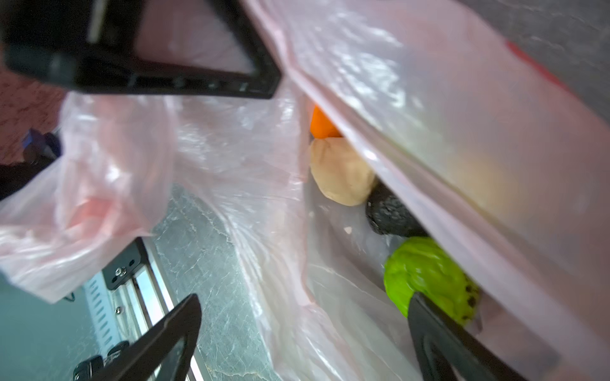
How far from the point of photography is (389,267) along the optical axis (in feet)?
0.598

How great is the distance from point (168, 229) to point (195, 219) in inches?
1.86

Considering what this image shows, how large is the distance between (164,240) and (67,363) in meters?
0.209

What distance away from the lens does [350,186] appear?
215 mm

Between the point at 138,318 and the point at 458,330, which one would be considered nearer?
the point at 458,330

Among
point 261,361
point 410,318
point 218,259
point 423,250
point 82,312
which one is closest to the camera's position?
point 410,318

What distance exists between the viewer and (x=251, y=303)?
0.253 metres

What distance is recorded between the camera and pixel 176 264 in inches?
11.97

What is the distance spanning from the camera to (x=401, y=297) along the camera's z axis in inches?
6.67

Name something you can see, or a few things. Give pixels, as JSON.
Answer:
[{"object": "orange fruit", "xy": [321, 125]}, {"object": "plastic bag", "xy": [429, 115]}]

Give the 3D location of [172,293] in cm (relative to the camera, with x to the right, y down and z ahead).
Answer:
(-17.7, 14.0, 29.4)

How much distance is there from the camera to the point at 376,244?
24.2 centimetres

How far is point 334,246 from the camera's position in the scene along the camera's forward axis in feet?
0.832

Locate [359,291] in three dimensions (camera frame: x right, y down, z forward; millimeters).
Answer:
(64, 110, 234)

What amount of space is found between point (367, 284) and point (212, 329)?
197mm

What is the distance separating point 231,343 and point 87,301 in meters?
0.254

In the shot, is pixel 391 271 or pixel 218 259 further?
pixel 218 259

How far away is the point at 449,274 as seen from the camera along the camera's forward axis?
15.3 cm
